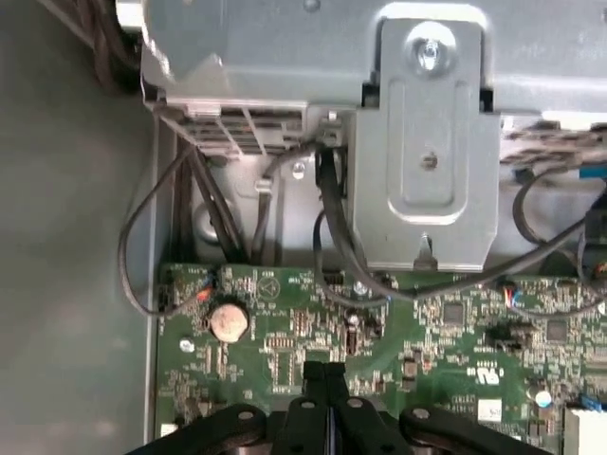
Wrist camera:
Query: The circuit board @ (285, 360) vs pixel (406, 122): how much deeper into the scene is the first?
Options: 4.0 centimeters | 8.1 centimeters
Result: 8.1 centimeters
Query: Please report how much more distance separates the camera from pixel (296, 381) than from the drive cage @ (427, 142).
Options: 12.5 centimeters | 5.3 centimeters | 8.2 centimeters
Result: 8.2 centimeters
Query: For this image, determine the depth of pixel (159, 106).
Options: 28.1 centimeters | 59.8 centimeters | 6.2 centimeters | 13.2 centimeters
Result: 13.2 centimeters
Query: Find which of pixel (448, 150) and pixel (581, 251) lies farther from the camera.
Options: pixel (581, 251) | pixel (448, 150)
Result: pixel (581, 251)
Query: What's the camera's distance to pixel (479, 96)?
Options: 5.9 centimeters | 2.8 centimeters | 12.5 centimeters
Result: 12.5 centimeters
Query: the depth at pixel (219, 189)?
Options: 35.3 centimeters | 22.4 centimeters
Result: 22.4 centimeters
